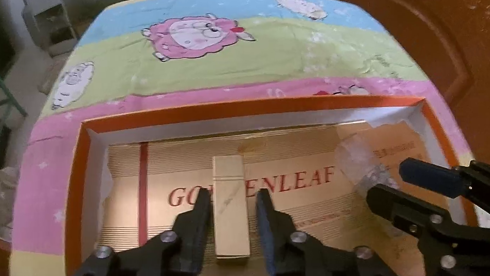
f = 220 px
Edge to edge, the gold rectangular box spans 1.8 cm.
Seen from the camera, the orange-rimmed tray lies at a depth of 13.5 cm.
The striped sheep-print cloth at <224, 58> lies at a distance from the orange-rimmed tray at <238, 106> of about 9.7 cm.
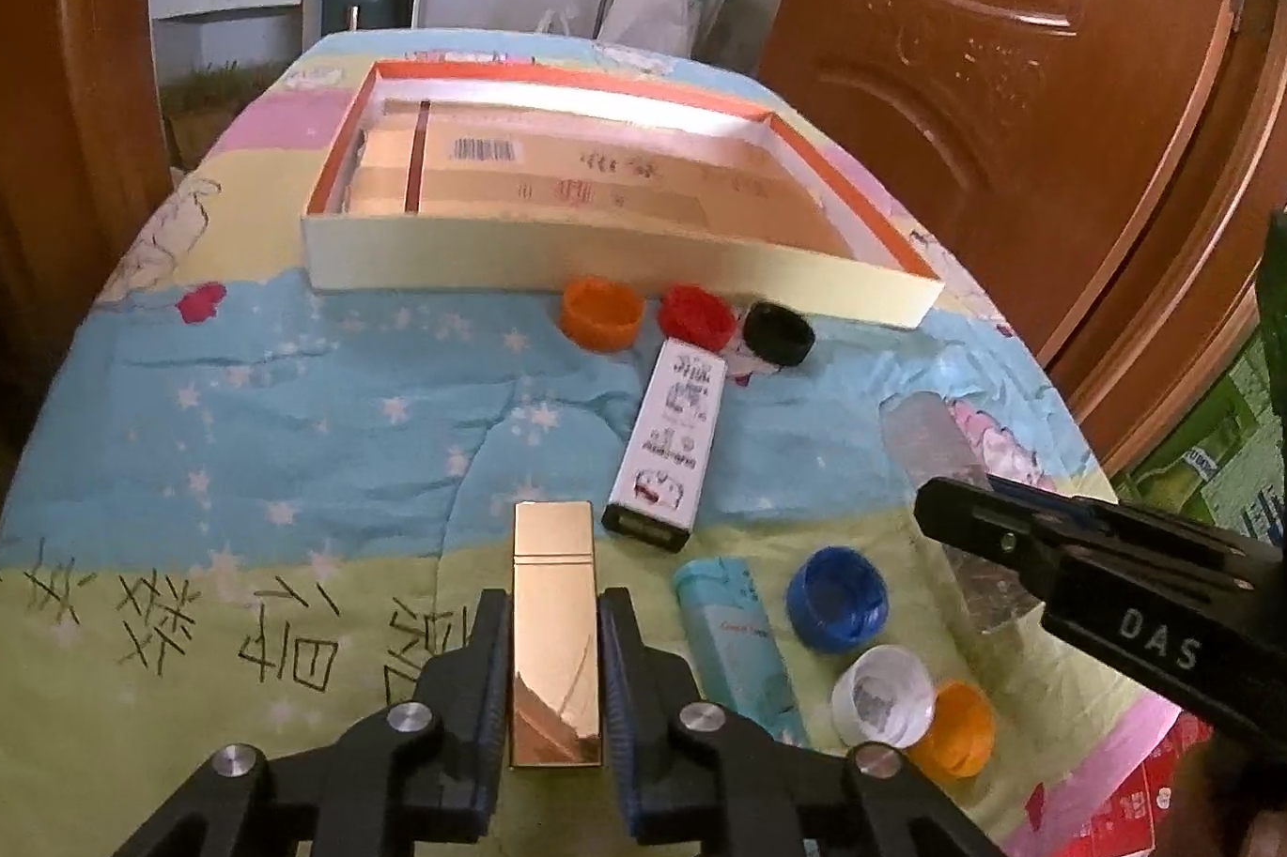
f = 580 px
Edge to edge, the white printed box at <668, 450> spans 2.5 cm.
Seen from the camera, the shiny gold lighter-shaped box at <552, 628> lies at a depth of 10.6 cm.
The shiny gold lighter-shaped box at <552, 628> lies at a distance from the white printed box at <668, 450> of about 8.1 cm.
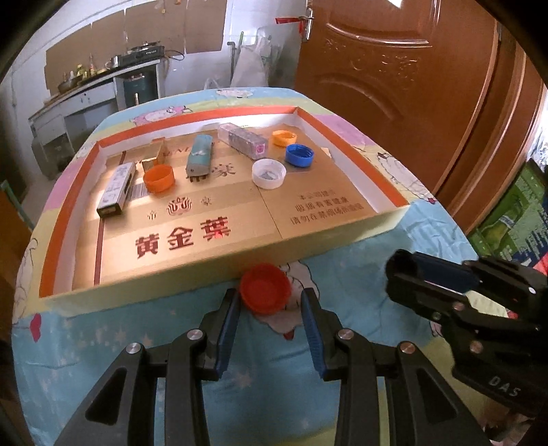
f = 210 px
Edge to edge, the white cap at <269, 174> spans 3.1 cm.
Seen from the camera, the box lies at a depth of 11.4 cm.
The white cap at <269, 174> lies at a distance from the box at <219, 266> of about 10.8 cm.
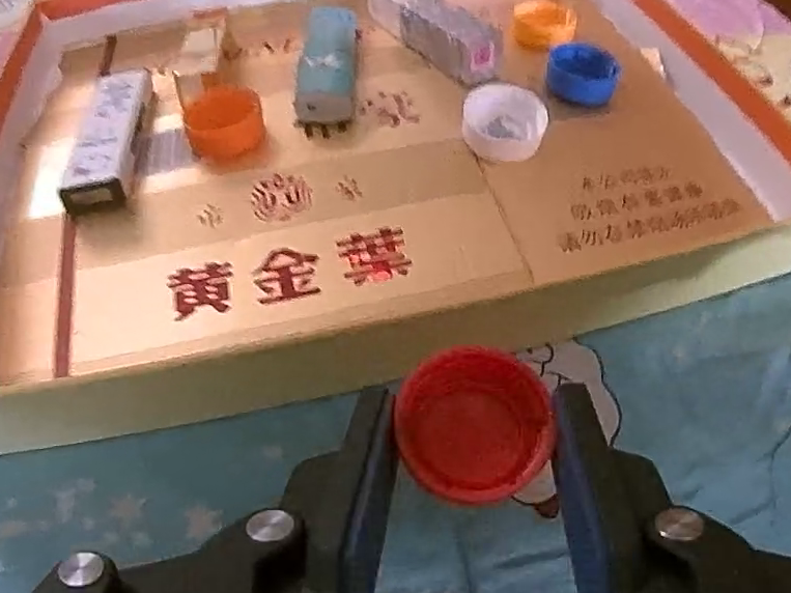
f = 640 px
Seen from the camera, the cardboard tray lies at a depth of 15.6 cm.
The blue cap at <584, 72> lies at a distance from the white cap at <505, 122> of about 5.4 cm.
